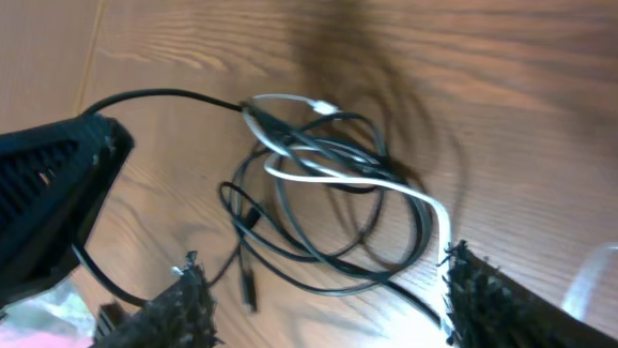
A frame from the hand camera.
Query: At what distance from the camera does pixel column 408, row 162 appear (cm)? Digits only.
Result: 25.9
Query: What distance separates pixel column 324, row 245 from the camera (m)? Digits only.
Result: 0.303
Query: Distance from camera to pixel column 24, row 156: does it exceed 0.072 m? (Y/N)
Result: Y
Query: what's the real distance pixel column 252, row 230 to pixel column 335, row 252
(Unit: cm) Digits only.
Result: 10.4
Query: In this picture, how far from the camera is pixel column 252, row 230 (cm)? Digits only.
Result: 36.0
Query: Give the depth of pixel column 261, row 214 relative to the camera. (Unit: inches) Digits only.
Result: 14.0
